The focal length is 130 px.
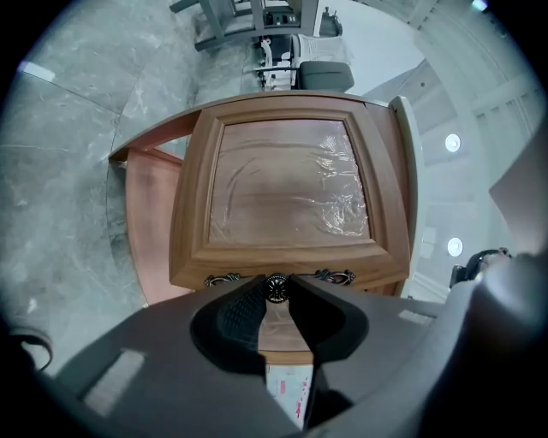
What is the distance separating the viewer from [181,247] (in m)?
0.13

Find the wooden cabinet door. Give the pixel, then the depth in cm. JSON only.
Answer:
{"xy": [286, 192], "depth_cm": 13.7}

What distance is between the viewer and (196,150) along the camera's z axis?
147mm

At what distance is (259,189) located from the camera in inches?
5.46

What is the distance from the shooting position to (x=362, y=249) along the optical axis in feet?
0.40

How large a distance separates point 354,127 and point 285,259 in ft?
0.64

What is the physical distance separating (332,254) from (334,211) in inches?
1.77

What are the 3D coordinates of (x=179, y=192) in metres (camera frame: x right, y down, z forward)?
(-0.122, -0.031, 0.140)

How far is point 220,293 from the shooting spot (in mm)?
66

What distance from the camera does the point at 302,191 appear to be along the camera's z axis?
0.447ft

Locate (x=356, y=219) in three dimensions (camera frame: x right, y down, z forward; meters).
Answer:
(0.088, 0.002, 0.129)

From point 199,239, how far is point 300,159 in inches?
5.81

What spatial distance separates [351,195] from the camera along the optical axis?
5.26 inches

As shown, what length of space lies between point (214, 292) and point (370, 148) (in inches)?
8.73

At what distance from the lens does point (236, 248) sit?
129mm
